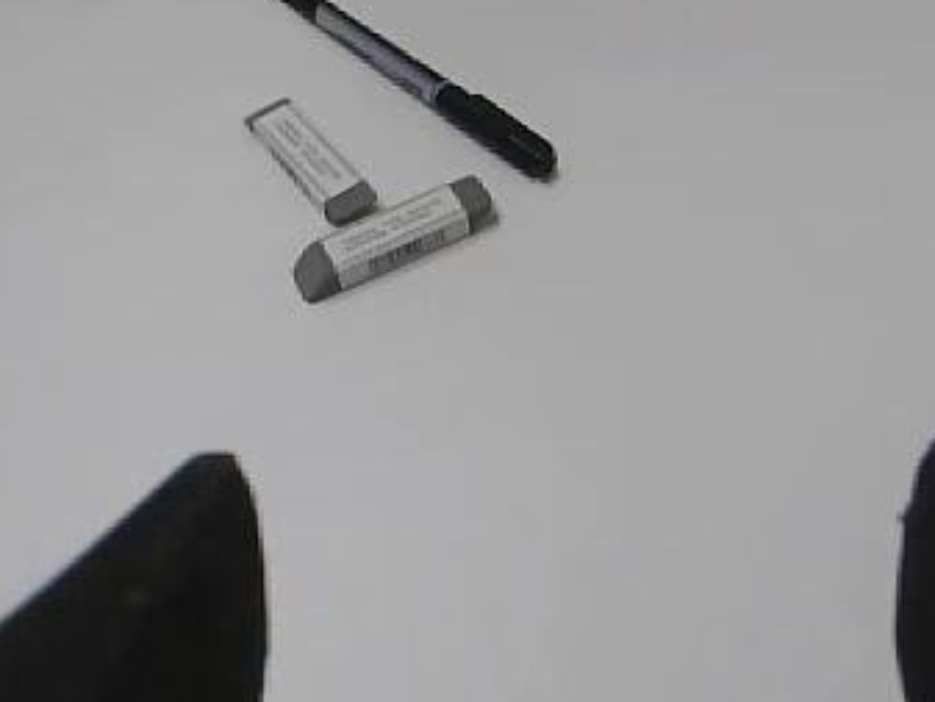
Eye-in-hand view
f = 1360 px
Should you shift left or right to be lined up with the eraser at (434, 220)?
left
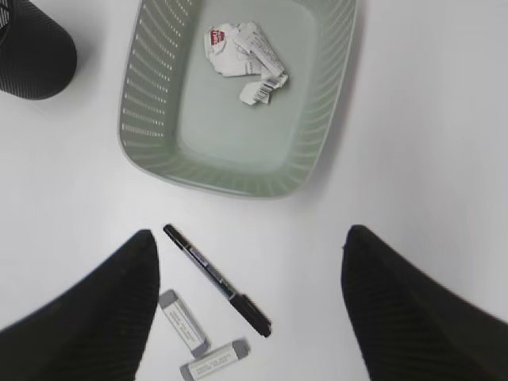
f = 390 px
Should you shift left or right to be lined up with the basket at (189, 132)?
left
